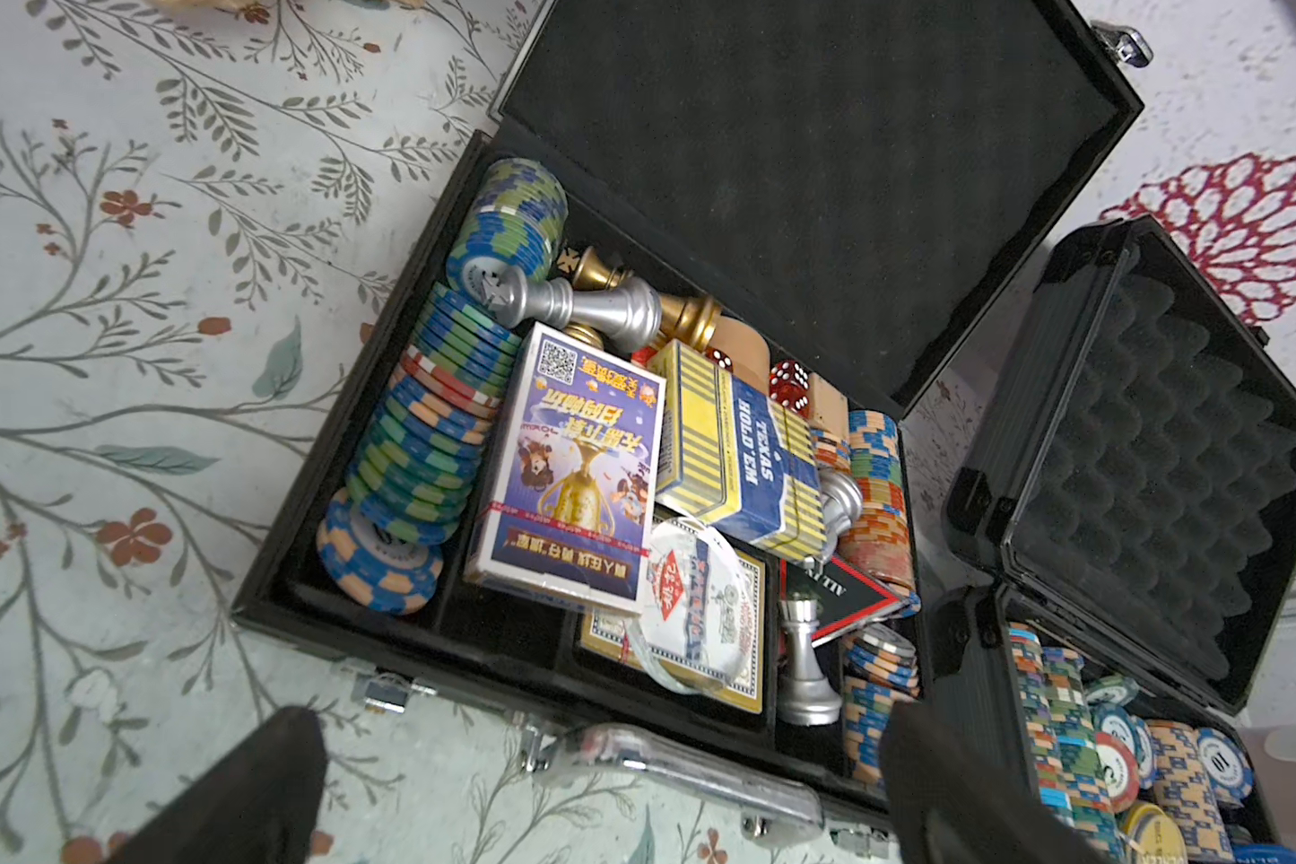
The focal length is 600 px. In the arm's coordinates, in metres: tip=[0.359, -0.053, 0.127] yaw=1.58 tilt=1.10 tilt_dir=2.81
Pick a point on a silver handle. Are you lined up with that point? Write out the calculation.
Silver handle: at (609, 747)
Where the gripper would land, going straight down: (403, 750)
Error right in the picture ~ 0.044 m
Error up in the picture ~ 0.001 m
Picture right, in the arm's axes = (cos(yaw), sin(yaw)) = (cos(1.58), sin(1.58)) = (-0.009, 1.000)
Picture up, in the arm's axes = (-sin(yaw), cos(yaw)) = (-1.000, -0.009)
Move = error right * picture right + error up * picture up = 0.044 * (-0.009, 1.000) + 0.001 * (-1.000, -0.009) = (-0.001, 0.044) m
New position = tip + move = (0.359, -0.053) + (-0.001, 0.044) = (0.358, -0.009) m
Distance to move = sqrt((-0.001)**2 + 0.044**2) = 0.044 m
Lined up (within 0.02 m)? 0.044 >= 0.02, so no
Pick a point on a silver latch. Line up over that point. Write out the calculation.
Silver latch: at (1123, 41)
Where the gripper would land, going straight down: (403, 750)
Error right in the picture ~ 0.272 m
Error up in the picture ~ 0.310 m
Picture right, in the arm's axes = (cos(yaw), sin(yaw)) = (cos(1.58), sin(1.58)) = (-0.009, 1.000)
Picture up, in the arm's axes = (-sin(yaw), cos(yaw)) = (-1.000, -0.009)
Move = error right * picture right + error up * picture up = 0.272 * (-0.009, 1.000) + 0.310 * (-1.000, -0.009) = (-0.312, 0.269) m
New position = tip + move = (0.359, -0.053) + (-0.312, 0.269) = (0.047, 0.216) m
Distance to move = sqrt((-0.312)**2 + 0.269**2) = 0.412 m
Lined up to begin with (within 0.02 m)? 0.412 >= 0.02, so no
